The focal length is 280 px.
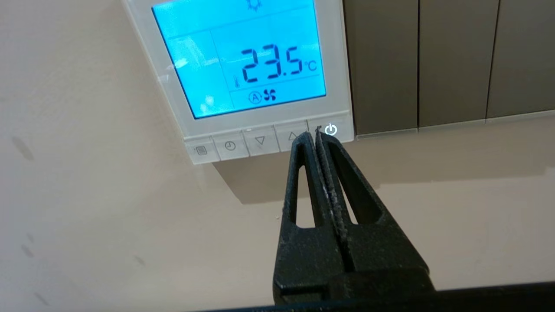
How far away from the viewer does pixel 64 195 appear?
20.5 cm

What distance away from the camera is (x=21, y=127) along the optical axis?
177mm

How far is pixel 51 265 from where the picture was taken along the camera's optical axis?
0.827 feet

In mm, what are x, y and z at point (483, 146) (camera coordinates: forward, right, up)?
(154, 114, 6)

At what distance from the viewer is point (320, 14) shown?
0.11 m

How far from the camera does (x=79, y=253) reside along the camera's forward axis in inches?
9.41

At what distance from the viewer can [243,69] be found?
4.97 inches

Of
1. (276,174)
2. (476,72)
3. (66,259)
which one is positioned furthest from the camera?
(66,259)

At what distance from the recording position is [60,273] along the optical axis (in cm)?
25.7

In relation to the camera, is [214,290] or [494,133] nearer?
[494,133]

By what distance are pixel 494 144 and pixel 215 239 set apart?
19.1 cm

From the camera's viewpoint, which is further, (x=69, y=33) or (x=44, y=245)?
(x=44, y=245)

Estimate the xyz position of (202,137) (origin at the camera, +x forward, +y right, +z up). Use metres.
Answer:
(0.146, -0.040, 0.010)

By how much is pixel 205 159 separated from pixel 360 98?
0.09 metres

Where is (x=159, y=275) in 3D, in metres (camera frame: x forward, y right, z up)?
(0.243, -0.105, -0.104)

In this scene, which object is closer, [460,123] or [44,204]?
[460,123]

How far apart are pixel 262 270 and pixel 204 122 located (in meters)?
0.14

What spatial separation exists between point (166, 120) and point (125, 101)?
0.082 ft

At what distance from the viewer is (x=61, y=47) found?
148 mm

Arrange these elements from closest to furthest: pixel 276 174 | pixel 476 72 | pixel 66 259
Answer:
pixel 476 72 < pixel 276 174 < pixel 66 259

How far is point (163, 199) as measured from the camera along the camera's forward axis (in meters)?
0.20

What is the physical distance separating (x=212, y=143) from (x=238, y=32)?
5.7 cm

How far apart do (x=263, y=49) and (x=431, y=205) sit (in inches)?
5.60
